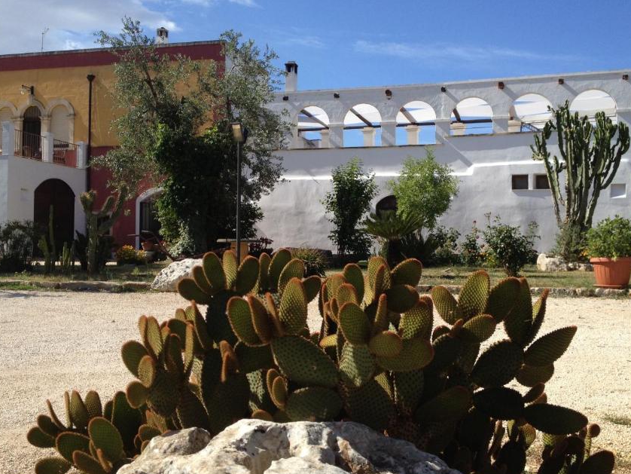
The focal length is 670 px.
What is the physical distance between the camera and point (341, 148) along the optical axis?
75.9 feet

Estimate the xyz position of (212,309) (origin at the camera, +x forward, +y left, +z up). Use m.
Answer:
(2.24, 0.34, -0.24)

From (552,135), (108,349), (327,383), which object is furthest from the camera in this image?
(552,135)

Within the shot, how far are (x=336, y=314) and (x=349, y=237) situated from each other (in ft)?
63.5

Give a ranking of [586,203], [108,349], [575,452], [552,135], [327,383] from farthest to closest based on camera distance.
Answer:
[552,135], [586,203], [108,349], [575,452], [327,383]

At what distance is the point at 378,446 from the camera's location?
1690 mm

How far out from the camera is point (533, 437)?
2447 millimetres

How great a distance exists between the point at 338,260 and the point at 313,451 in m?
18.5

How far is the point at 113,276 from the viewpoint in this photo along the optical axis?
15.0m

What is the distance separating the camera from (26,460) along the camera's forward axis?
3373 mm

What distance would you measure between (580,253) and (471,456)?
55.3 feet

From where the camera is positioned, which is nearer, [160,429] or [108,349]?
[160,429]

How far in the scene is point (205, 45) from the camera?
2395 cm

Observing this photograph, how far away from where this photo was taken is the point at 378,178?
2252 centimetres

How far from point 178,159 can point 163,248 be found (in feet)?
9.77

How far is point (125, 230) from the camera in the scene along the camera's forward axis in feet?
81.7

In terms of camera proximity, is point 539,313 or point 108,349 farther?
point 108,349

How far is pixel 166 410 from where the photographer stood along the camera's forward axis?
1.99 m

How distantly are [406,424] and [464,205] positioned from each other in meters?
20.3

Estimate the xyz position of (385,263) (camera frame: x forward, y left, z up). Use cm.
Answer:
(201, -21, -8)

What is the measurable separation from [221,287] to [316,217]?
824 inches

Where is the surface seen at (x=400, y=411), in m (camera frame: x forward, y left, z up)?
(1.93, -0.25, -0.50)

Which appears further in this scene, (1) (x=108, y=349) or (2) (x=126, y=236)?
(2) (x=126, y=236)
